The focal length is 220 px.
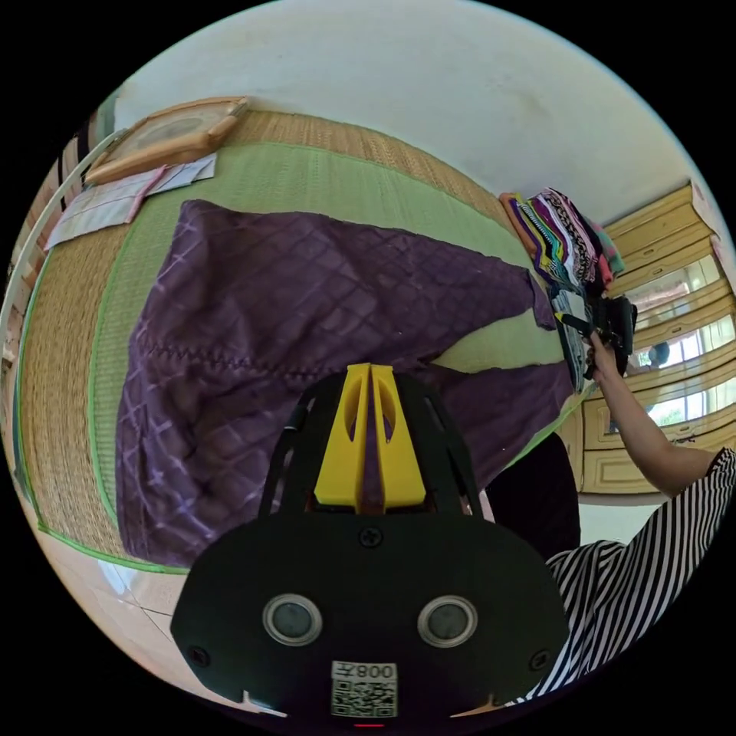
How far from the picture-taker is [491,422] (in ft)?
1.376

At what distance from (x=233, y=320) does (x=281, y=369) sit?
96 millimetres

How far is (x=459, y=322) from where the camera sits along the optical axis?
44.0 cm

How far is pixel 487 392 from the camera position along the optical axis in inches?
16.97

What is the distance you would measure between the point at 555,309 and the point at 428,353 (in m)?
1.002

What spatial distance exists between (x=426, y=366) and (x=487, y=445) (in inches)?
8.71

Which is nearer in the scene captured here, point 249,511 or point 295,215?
point 249,511

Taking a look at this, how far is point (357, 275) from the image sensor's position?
0.339m

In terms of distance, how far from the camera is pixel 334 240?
341mm

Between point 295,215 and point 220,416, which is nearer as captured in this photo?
point 220,416

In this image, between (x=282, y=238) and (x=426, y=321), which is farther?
(x=426, y=321)

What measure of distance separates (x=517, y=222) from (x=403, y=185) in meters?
0.847

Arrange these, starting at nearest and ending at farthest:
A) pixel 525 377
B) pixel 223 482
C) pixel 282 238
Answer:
pixel 223 482
pixel 282 238
pixel 525 377

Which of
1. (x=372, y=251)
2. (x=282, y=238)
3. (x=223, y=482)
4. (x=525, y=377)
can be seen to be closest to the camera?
(x=223, y=482)

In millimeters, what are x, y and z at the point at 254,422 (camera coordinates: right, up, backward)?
(-145, -58, -239)

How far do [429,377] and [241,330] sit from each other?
29.0 centimetres

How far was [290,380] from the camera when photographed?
267 millimetres

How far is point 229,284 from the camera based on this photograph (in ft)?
0.820

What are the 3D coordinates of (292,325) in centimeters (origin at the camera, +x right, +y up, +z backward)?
(-11.0, 6.8, -28.2)

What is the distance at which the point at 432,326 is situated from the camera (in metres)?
0.390

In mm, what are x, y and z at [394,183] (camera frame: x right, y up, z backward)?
(67, 577, -498)

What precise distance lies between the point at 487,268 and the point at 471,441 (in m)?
0.511

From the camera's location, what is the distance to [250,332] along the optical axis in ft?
0.834
